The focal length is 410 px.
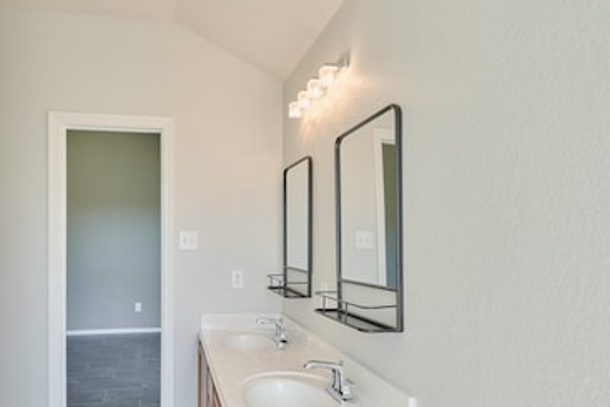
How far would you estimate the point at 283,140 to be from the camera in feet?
9.08

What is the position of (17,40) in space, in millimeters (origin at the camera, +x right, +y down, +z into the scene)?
(-1750, -984, 2305)

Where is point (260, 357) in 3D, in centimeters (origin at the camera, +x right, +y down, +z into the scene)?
(-24, 77, 194)

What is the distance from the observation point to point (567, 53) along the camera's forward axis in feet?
2.91

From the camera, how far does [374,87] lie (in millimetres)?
1622

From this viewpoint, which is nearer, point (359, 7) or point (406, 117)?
point (406, 117)

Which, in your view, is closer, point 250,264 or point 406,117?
point 406,117

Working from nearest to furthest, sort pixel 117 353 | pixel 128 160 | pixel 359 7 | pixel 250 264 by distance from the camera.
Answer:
pixel 359 7 → pixel 250 264 → pixel 117 353 → pixel 128 160

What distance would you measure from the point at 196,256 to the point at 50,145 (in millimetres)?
1122

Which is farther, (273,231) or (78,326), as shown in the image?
(78,326)

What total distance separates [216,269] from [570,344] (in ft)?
6.75

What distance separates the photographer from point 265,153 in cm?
274

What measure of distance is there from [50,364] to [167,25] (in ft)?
7.37

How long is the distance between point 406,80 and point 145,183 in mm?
4934

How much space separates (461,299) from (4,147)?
2.52 metres

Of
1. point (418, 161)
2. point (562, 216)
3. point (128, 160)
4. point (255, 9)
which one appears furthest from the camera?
point (128, 160)

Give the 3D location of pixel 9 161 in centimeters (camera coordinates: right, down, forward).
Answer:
(-178, -25, 221)

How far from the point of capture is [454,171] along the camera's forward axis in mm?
1180

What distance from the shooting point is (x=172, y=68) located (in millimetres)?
2595

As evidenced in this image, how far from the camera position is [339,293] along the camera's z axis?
1801mm

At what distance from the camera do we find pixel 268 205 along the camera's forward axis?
2714 millimetres

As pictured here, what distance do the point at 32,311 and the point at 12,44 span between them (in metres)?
1.62

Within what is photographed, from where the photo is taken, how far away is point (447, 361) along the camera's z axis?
116 centimetres
